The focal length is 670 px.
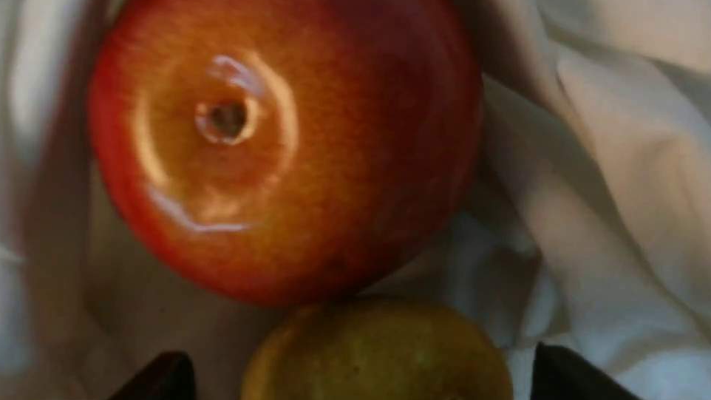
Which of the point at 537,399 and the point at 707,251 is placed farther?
the point at 707,251

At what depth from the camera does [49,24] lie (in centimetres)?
13.6

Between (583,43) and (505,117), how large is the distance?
0.025 metres

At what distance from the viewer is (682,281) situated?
15.6cm

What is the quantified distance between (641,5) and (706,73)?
0.068ft

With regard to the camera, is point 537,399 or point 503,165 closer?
point 537,399

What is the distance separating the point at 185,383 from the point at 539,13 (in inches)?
4.38

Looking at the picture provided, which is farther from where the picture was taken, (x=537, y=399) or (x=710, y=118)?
(x=710, y=118)

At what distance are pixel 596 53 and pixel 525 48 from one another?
0.85 inches

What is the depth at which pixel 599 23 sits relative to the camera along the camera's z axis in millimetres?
155

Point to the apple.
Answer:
(287,123)

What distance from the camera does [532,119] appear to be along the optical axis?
0.504 feet

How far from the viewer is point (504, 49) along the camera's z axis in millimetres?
147

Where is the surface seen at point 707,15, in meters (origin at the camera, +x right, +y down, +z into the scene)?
(0.076, -0.040, 0.150)

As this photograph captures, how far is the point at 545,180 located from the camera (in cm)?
15.6

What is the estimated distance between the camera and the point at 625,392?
0.096 m

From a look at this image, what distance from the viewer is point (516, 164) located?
156 millimetres

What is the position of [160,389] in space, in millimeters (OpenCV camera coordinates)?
(-29, 28, 98)
